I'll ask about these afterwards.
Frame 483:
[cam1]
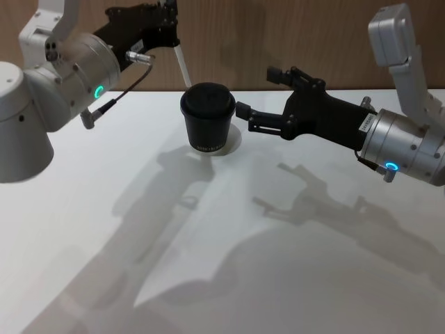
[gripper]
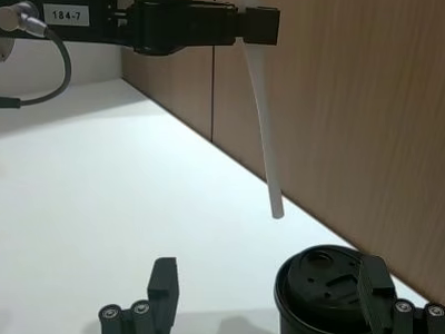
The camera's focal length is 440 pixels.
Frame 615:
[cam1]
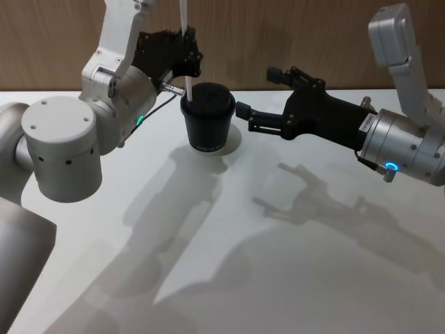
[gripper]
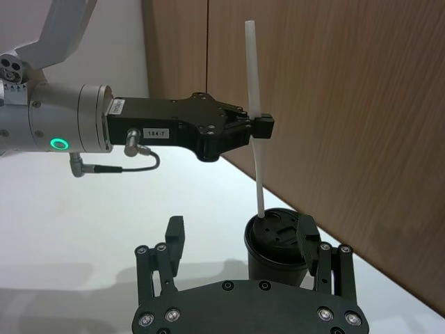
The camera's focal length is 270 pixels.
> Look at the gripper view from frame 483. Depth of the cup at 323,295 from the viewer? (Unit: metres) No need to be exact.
0.30
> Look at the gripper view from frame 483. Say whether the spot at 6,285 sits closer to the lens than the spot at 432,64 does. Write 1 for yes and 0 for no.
0
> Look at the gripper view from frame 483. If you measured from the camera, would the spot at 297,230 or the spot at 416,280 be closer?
spot at 416,280
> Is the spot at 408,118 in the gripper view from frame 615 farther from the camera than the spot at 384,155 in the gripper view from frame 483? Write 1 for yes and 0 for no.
0
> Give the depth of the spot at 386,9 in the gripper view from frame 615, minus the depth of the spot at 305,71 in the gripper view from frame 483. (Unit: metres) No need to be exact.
-0.20
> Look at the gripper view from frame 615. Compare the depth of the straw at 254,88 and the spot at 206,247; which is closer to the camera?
straw at 254,88
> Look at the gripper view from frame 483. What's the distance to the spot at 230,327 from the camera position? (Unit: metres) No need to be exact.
0.40
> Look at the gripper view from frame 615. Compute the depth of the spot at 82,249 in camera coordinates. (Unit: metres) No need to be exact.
0.41
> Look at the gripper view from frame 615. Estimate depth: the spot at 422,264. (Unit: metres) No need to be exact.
0.35
